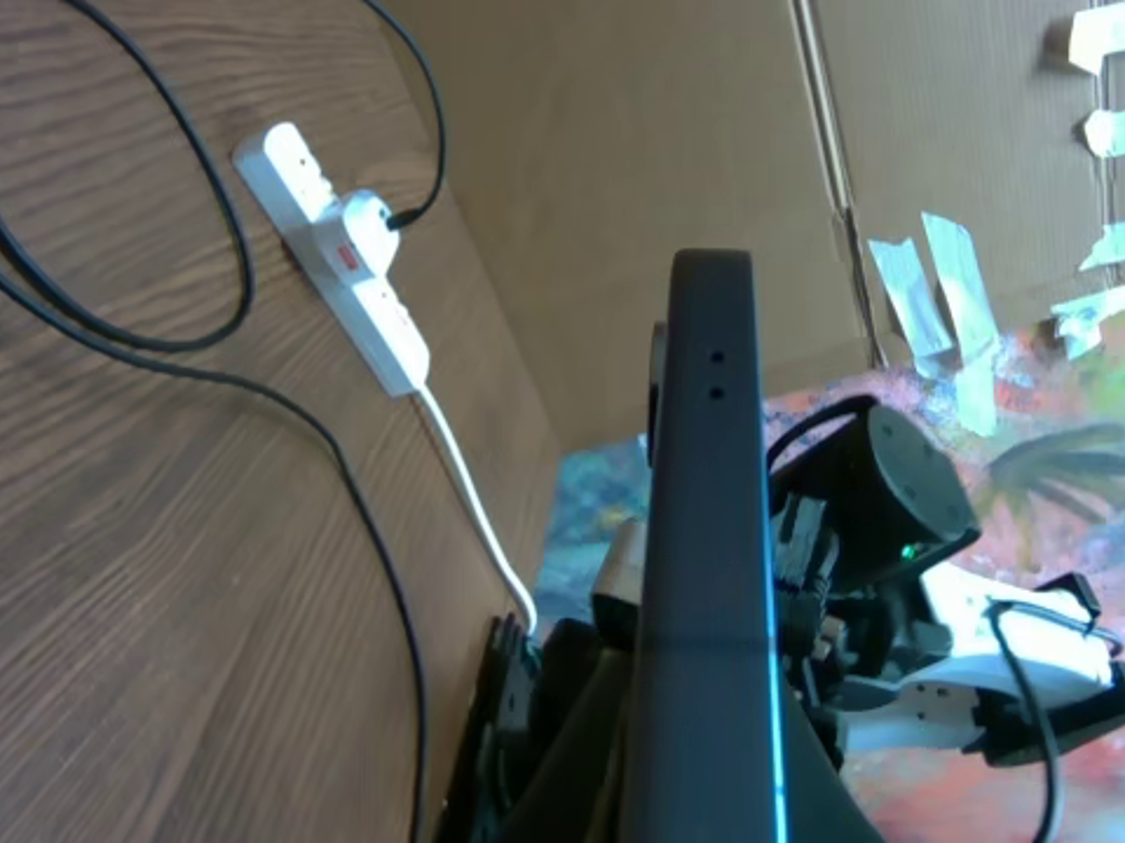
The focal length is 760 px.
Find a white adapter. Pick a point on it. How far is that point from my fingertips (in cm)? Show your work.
Where the fingertips would meet: at (650, 692), depth ≈ 9.5 cm
White adapter: at (341, 242), depth ≈ 50.6 cm
Ahead = object depth − fingertip depth = 50.6 − 9.5 = 41.1 cm
Right of the fingertips ≈ -21.1 cm
Down from the fingertips ≈ -15.4 cm
Distance = √(ahead² + right² + down²) = √(41.1² + (-21.1)² + (-15.4)²) = 48.7 cm
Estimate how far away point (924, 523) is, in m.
0.267
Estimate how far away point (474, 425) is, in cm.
76.7
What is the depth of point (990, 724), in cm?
51.0
